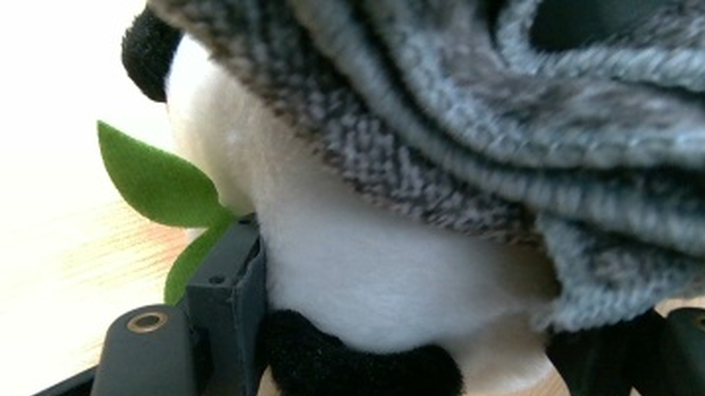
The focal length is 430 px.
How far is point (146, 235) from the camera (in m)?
0.141
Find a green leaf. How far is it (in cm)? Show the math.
Location: (164, 188)
Endpoints: (104, 157), (222, 216)
Apparent size = √((222 − 104)² + (216 − 157)²) = 132 px
Actual size ≈ 3.3 cm
Depth = focal length × actual size / apparent size = 430 × 3.3 / 132 = 10.8 cm
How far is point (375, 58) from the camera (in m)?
0.059
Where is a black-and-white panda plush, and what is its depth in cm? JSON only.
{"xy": [404, 300], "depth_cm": 8.8}
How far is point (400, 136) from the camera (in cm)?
6.6
